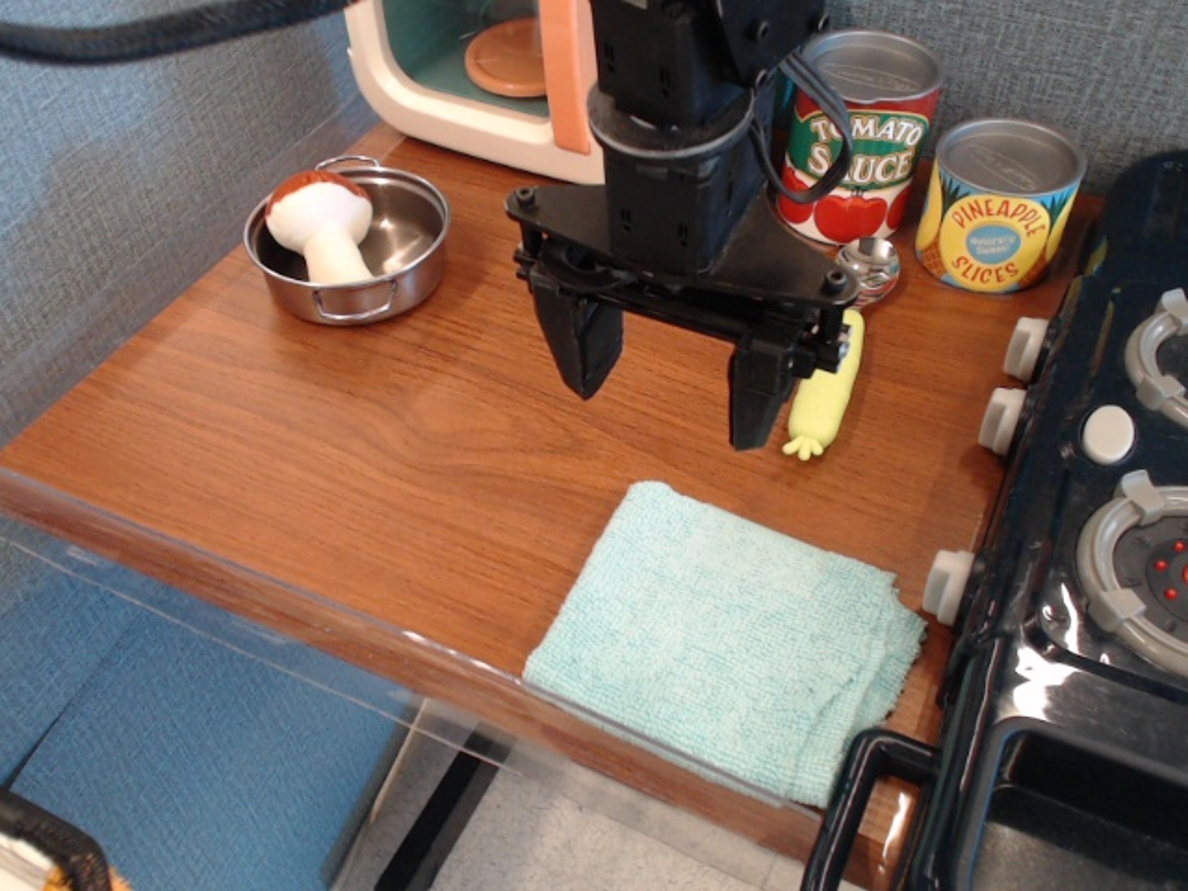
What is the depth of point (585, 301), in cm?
32.8
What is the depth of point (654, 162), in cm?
26.3
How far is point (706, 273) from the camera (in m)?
0.296
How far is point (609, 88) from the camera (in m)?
0.267
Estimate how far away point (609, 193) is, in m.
0.289
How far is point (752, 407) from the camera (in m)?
0.322
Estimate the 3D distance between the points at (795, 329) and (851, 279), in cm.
2.0
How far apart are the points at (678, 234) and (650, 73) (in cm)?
4.6
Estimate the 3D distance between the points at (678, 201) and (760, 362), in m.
0.052
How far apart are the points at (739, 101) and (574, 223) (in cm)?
6.4
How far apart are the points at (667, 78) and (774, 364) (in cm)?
8.5
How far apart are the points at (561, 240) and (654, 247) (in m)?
0.040
